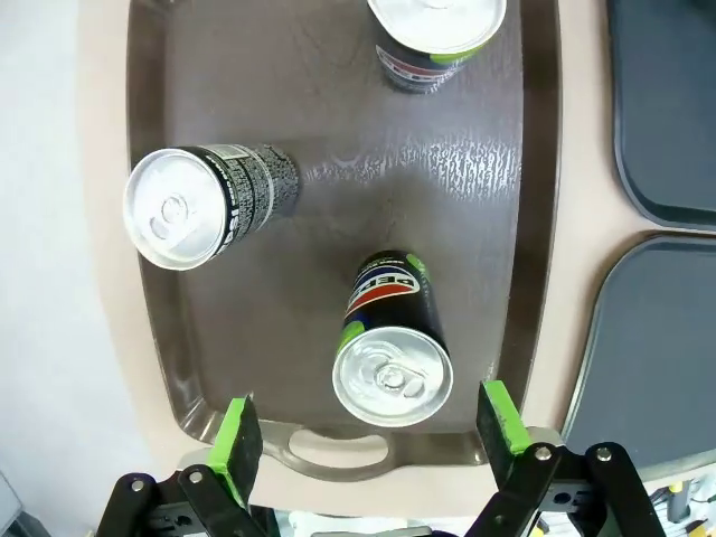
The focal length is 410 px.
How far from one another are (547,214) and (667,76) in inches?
6.00

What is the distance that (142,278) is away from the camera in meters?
0.28

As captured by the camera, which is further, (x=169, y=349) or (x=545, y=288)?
(x=169, y=349)

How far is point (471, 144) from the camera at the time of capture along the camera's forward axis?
0.804 ft

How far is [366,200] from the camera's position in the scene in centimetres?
26.4

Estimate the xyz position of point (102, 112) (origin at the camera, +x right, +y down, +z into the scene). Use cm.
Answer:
(-20.5, -12.9, 26.1)

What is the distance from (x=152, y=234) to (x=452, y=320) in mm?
207

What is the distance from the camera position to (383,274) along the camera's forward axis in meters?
0.22

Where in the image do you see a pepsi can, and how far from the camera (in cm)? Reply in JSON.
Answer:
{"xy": [392, 348], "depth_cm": 16.3}

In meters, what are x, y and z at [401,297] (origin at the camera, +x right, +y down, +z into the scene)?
(0.020, 0.011, 0.191)

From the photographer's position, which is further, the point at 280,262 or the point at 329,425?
the point at 329,425

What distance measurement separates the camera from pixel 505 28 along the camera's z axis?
0.22 metres

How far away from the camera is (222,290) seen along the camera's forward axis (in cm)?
29.7

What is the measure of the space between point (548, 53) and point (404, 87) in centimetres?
9.6

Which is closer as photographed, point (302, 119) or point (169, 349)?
point (302, 119)

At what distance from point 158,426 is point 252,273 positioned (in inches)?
8.47

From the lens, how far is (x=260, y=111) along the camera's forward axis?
0.25 m

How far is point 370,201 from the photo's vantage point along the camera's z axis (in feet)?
0.87
